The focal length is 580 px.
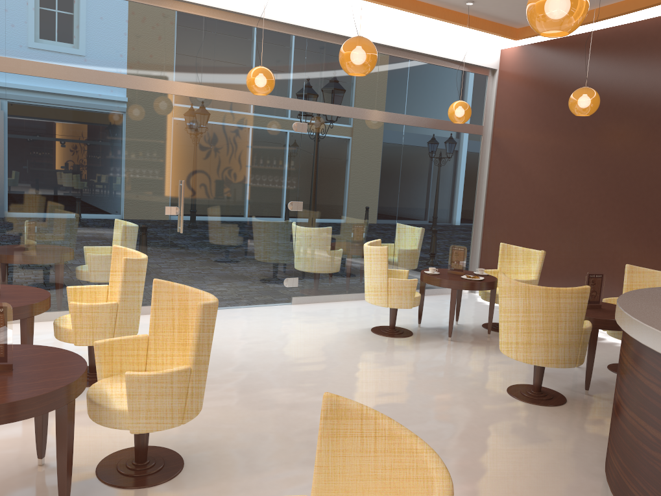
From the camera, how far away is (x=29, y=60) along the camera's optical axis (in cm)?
565

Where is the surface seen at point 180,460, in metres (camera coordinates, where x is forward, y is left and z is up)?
(3.36, 0.88, -1.24)

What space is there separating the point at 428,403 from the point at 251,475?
1738 mm

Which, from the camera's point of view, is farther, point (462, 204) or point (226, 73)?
point (462, 204)

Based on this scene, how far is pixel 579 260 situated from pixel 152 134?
5605mm

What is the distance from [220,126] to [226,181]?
648 mm

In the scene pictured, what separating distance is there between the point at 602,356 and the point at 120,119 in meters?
5.74

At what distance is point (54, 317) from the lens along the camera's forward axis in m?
6.09

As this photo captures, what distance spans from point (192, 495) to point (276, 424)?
0.99 m

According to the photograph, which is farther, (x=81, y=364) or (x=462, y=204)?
(x=462, y=204)

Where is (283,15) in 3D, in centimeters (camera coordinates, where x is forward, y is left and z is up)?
(687, 57, 277)

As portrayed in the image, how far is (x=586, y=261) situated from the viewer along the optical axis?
753 centimetres

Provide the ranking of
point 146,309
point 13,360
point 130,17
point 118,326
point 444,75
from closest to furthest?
point 13,360
point 118,326
point 130,17
point 146,309
point 444,75

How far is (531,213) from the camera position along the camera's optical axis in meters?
8.32

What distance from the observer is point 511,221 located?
8636 millimetres

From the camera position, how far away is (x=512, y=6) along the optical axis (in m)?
7.30

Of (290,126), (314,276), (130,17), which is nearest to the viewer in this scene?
(130,17)

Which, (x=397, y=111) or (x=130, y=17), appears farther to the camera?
(x=397, y=111)

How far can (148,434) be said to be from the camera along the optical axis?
3.25 m

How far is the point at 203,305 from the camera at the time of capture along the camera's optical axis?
2980 millimetres

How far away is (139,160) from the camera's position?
249 inches

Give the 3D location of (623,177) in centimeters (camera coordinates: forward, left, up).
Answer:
(707, -360, 86)

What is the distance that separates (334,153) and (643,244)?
3.94 meters
